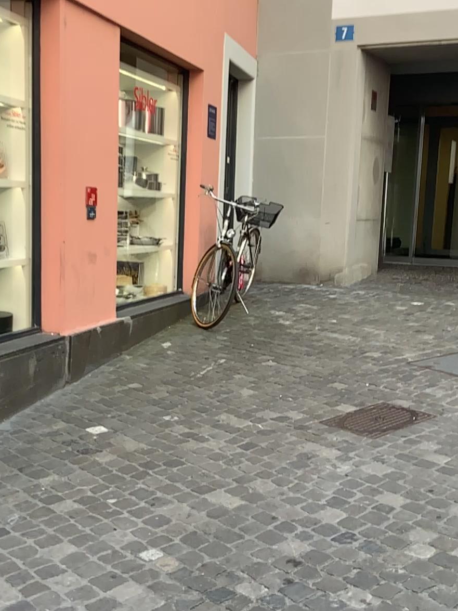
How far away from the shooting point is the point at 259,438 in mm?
3982

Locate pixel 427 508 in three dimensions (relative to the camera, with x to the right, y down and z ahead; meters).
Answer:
(0.75, 0.77, 3.14)

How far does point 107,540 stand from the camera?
293 centimetres

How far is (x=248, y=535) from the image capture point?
2.96m

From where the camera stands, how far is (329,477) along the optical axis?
348 centimetres

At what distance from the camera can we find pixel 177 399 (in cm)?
463

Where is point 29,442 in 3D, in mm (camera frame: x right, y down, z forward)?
(-952, 653, 3933)

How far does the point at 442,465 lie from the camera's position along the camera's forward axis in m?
3.56

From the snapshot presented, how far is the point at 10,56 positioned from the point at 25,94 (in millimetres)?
256

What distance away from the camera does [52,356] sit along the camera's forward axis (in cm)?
473

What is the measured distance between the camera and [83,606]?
2488 millimetres

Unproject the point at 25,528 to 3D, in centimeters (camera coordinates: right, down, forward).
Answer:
(-75, 82, 303)

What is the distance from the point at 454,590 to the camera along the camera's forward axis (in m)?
2.53
